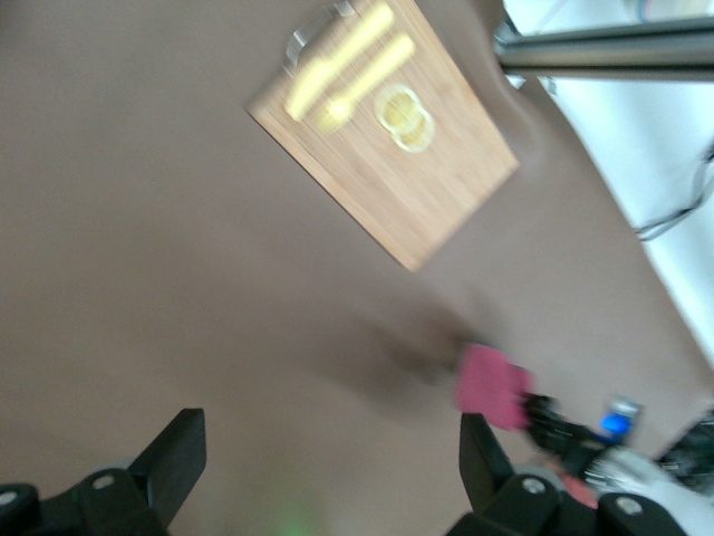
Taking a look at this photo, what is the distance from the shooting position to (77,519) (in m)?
0.095

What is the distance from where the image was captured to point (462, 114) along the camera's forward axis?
2.012 ft

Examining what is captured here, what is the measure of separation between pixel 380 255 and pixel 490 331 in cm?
29.0

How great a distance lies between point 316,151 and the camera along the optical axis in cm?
56.5

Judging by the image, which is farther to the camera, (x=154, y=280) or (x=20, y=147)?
(x=154, y=280)

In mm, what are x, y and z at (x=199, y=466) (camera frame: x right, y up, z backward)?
(-55, -66, -147)

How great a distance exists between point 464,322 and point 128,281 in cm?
54.4

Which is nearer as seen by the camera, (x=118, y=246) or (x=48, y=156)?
(x=48, y=156)

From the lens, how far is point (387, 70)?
551 mm

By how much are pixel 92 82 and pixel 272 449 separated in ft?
1.990

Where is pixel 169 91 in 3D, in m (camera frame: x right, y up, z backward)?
(-0.219, 0.208, -0.492)

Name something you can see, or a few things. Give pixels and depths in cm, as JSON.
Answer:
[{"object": "board", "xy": [386, 124], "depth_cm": 57.9}, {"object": "cloth", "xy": [491, 386], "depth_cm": 69.8}]

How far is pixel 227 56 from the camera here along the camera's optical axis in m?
0.498

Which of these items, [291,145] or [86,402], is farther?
[86,402]

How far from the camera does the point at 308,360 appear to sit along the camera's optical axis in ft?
2.309

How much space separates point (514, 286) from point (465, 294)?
0.104 meters

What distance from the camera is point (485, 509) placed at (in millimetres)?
92

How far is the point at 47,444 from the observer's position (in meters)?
0.609
